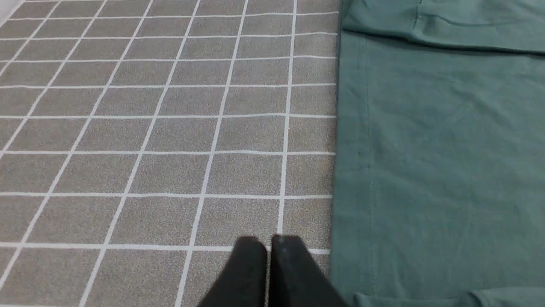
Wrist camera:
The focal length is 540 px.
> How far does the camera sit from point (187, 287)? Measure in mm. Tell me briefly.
The camera sees point (187, 287) at a depth of 273 mm.
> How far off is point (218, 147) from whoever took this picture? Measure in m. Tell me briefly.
From the viewpoint of this photo, point (218, 147) is 0.354 m away.
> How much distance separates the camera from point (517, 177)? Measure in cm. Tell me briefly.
The depth of point (517, 177) is 32.3 cm.
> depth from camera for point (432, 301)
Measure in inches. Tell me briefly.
Relative to the camera, point (432, 301) sits at a depth of 10.2 in.
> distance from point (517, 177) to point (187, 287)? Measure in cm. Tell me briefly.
The estimated distance from point (187, 287) to point (517, 177) is 19.9 cm.
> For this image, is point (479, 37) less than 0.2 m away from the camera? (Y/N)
N
